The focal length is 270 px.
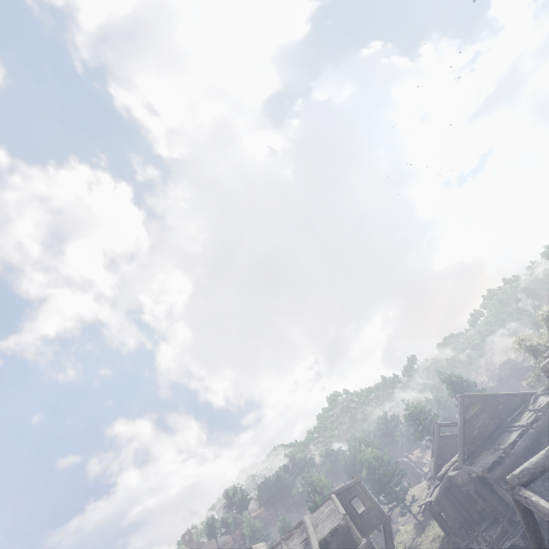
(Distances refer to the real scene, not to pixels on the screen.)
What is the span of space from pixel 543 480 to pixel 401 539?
2316cm

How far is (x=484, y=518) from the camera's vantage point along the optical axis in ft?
66.9

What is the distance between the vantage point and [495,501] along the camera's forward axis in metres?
17.6

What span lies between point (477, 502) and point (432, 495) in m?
3.95

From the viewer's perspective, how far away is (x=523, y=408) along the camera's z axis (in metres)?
20.9

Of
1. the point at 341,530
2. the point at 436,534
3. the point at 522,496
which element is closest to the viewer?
the point at 522,496

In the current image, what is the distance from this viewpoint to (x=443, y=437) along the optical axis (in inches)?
1265

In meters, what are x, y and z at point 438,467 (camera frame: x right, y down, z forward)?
(16.06, 18.92, 26.84)

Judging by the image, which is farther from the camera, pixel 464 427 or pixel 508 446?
pixel 464 427

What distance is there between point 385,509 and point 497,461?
145ft

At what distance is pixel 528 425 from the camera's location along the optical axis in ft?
59.9

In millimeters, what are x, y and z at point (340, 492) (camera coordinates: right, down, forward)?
(4893, 16279, 20469)

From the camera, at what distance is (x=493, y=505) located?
18062mm

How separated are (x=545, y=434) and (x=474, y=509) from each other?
776 centimetres

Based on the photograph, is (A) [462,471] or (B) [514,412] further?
(B) [514,412]

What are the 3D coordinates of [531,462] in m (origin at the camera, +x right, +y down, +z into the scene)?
(8.43, 6.18, 9.01)

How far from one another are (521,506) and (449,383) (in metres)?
34.8

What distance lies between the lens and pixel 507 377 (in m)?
64.3

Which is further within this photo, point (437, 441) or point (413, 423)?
point (413, 423)

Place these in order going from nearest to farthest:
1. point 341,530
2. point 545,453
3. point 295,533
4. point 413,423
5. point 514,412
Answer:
point 545,453 < point 341,530 < point 295,533 < point 514,412 < point 413,423

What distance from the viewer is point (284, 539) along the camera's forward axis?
1942cm

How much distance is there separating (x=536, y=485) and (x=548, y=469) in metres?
13.8

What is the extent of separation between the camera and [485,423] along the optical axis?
2092 centimetres
